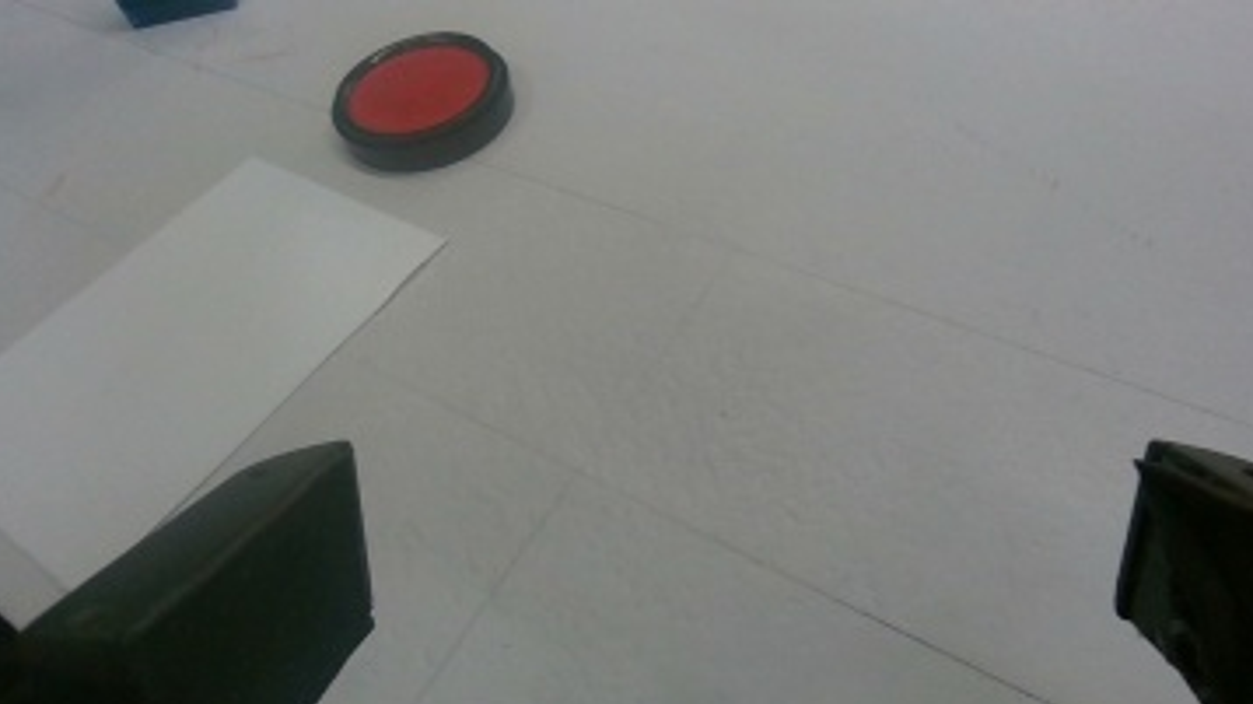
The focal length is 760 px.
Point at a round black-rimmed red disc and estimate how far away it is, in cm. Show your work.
Position in the image: (421, 106)
Opposite edges: (341, 130), (507, 75)
Span in pixels = √((507 − 341)² + (130 − 75)²) = 175 px
Actual span ≈ 6.5 cm
Distance from the camera = focal length × actual span / span in pixels = 760 × 6.5 / 175 = 28.2 cm
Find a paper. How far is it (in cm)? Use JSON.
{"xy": [96, 422], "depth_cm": 23.3}
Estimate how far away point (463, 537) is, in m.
0.201
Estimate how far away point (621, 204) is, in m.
0.263
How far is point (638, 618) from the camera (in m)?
0.185
